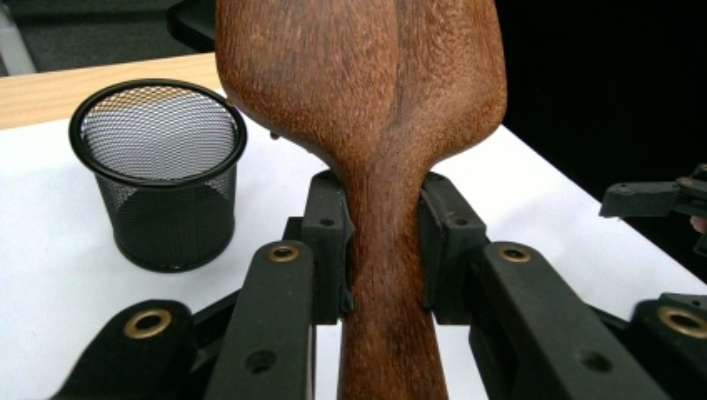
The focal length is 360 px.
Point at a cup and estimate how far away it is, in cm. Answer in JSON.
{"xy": [157, 135], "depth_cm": 24.1}
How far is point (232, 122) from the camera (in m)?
0.228
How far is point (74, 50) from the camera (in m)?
1.291
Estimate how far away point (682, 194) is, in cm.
22.5
